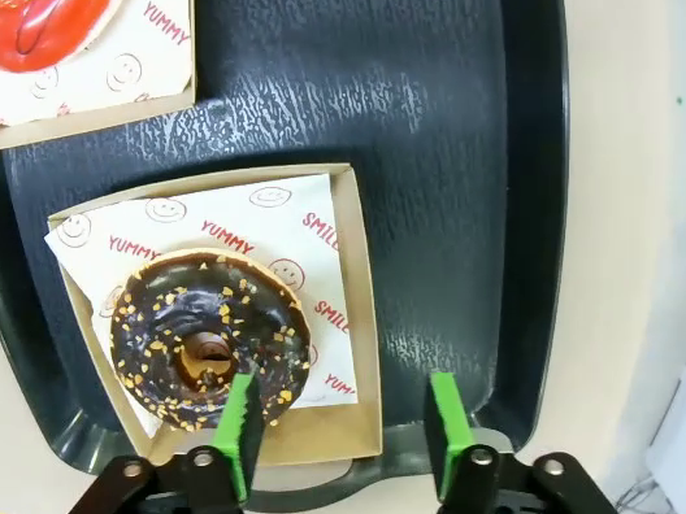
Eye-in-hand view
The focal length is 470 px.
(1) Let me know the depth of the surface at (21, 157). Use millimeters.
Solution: Estimated at 196 mm.
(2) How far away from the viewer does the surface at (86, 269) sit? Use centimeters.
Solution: 18.8 cm, roughly.
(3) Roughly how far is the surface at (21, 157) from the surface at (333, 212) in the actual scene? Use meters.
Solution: It comes to 0.161 m.
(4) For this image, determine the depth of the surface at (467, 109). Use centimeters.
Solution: About 19.8 cm.
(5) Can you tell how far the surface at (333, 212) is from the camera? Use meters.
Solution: Looks like 0.200 m.
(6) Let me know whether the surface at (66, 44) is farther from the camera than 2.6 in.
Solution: Yes.
